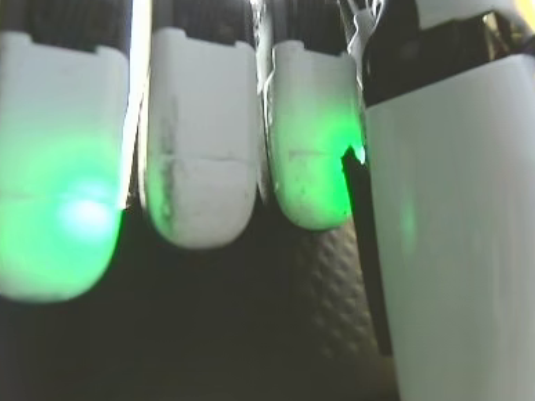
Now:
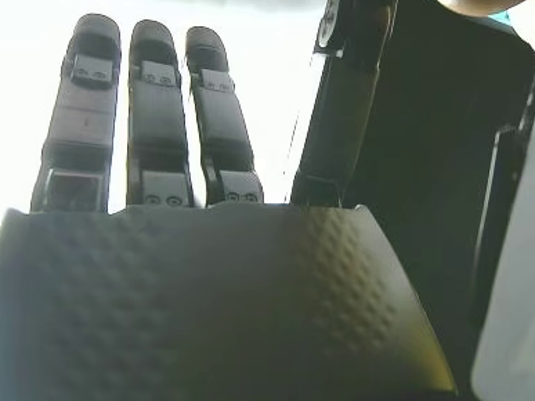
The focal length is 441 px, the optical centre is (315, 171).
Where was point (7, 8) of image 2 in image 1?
out of view
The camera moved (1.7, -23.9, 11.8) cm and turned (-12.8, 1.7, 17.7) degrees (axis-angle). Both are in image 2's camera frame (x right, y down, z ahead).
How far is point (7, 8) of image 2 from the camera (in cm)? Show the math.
Match in image 1: out of view, so can't triangulate
Depth by eye ≈ 30.5 cm
